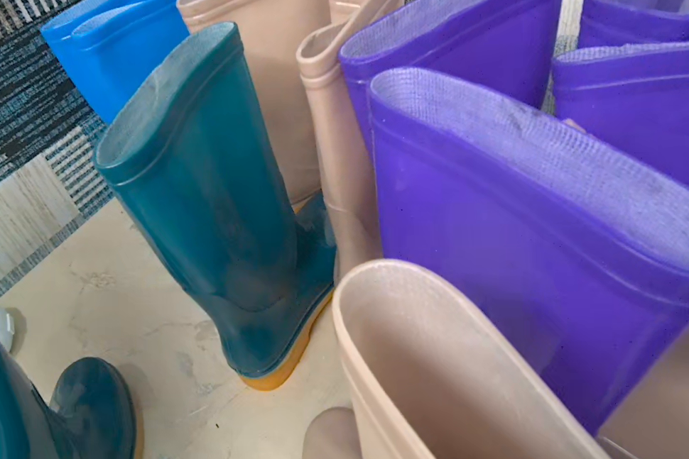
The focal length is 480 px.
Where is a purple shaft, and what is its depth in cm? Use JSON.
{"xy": [589, 254], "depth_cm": 17.1}
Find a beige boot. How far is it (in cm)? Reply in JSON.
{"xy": [362, 8], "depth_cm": 31.8}
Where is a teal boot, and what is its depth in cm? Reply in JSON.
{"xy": [182, 154], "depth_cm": 29.9}
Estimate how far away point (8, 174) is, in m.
0.673
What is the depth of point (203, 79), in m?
0.323
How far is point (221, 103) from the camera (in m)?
0.345
